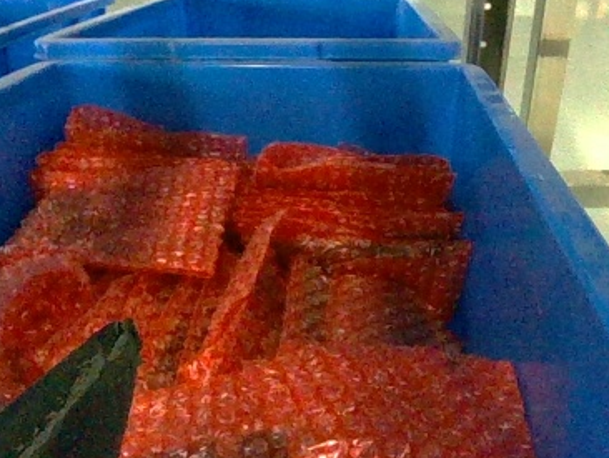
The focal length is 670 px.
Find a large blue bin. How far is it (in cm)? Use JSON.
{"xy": [232, 25], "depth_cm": 95.9}
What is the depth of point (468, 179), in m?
0.44
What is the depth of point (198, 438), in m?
0.25
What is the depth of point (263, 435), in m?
0.25
